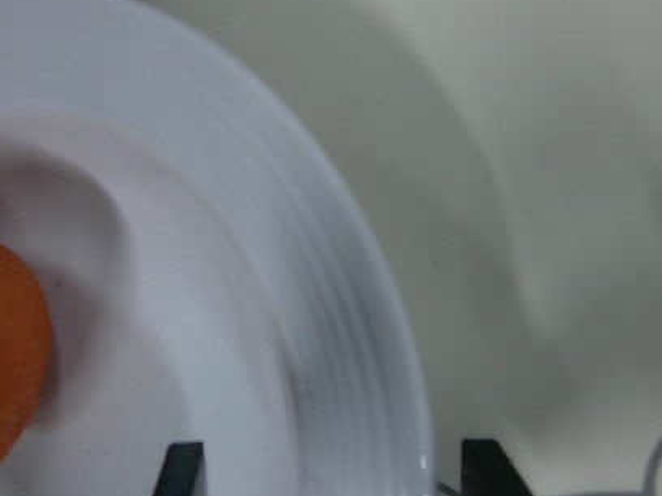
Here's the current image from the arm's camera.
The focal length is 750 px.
Tell me the distance from the viewpoint to the spot at (x=114, y=359). Report lengths in centimetres. Don't use digits. -> Twenty-one centimetres.
From the camera, how far is the spot at (x=219, y=359)? Report lengths in centimetres. Don't use digits. -> Twenty centimetres.
the depth at the spot at (x=403, y=422)? Report lengths in centimetres. Don't use digits. -> Sixteen centimetres.
the spot at (x=208, y=29) further than 10 centimetres from cam -> Yes.
What distance separates the spot at (x=409, y=250) from the camera? Report lengths in centimetres. Don't use digits. -> Eighteen centimetres.
the spot at (x=518, y=213) further from lens than the spot at (x=210, y=253) -> No.
Calculate the distance from the spot at (x=219, y=359) to the spot at (x=409, y=250). Report lengths in centimetres. Don't use digits. -> Six centimetres.
